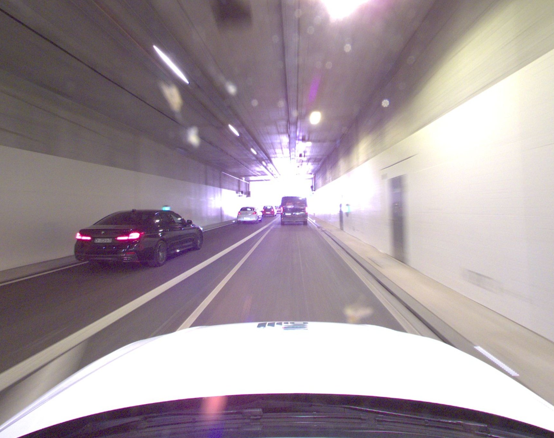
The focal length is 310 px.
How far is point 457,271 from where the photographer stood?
528 cm

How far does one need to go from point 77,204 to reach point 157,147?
641 centimetres

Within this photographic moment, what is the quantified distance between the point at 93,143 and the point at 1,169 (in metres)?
3.63

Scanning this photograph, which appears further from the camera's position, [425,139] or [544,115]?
[425,139]

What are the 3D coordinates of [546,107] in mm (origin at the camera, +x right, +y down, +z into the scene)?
(2829, -1161, 3215)

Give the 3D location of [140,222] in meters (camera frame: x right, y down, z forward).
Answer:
(-3.35, 0.06, 7.69)

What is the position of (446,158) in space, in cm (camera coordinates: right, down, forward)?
(296, -105, 540)

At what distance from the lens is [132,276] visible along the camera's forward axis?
23.7 ft

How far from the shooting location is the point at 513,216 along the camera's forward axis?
385 cm

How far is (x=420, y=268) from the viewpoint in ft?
22.5

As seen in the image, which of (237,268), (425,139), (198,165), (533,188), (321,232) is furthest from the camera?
(198,165)

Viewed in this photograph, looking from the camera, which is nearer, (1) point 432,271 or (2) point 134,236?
(1) point 432,271

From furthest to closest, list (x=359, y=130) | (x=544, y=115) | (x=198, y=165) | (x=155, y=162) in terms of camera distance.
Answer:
(x=198, y=165), (x=155, y=162), (x=359, y=130), (x=544, y=115)

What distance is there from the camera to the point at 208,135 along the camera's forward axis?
1521 centimetres

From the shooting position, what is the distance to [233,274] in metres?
7.24

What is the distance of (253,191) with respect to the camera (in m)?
47.4

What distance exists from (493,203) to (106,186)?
11.9m

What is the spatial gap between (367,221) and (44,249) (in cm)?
1031

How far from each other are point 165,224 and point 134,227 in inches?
51.6

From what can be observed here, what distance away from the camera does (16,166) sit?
802 cm

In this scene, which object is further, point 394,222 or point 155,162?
point 155,162

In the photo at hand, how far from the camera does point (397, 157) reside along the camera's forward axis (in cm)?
799

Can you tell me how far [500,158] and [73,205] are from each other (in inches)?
439
